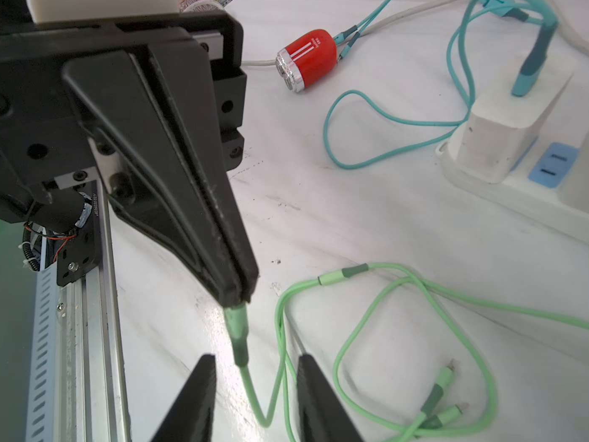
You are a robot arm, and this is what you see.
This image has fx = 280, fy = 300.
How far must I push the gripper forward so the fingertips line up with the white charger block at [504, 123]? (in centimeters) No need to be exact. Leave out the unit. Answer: 11
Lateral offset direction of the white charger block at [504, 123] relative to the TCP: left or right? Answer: right
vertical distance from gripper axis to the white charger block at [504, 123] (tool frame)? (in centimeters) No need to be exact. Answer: up 6
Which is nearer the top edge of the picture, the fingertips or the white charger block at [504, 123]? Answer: the white charger block at [504, 123]
